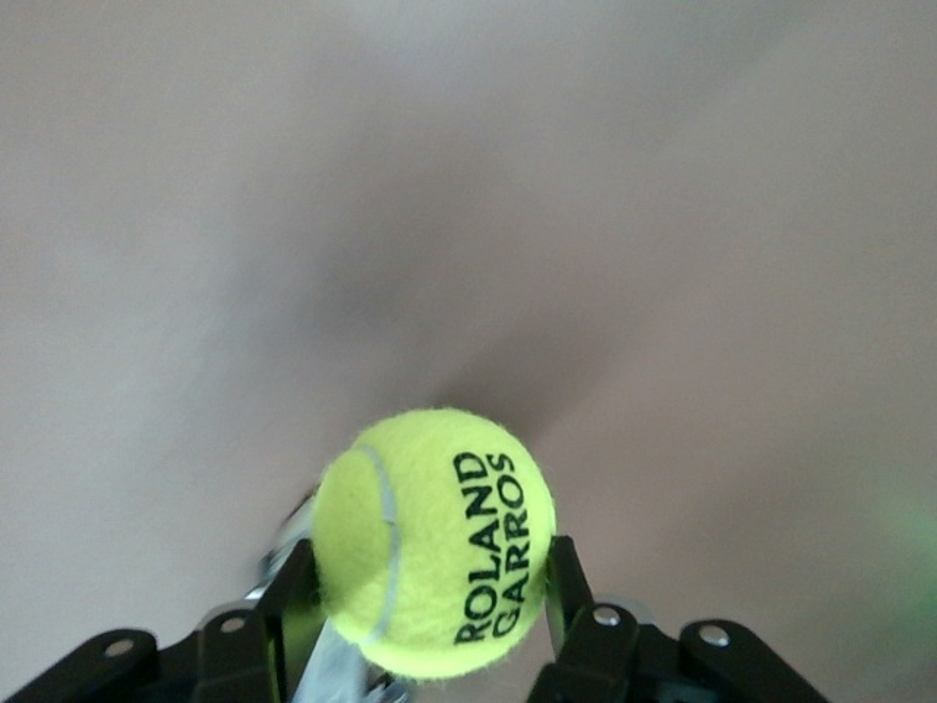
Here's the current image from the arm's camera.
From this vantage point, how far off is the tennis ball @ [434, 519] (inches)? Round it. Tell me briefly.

The tennis ball @ [434, 519] sits 5 inches from the camera.

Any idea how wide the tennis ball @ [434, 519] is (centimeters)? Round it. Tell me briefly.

The estimated width of the tennis ball @ [434, 519] is 6 centimeters.

